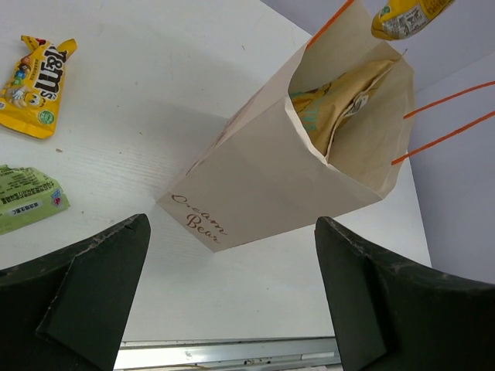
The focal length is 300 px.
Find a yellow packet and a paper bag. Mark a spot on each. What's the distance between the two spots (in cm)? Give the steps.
Yellow packet: pixel (32, 94), depth ≈ 34.3 cm
Paper bag: pixel (261, 183), depth ≈ 27.0 cm
Gap in the image plane ≈ 27.7 cm
Depth gap = 34.3 - 27.0 = 7.3 cm
Total distance = √(gap in the image plane² + depth gap²) = √(27.7² + 7.3²) = 28.6 cm
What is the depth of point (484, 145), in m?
0.773
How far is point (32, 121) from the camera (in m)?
0.343
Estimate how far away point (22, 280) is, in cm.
6.8
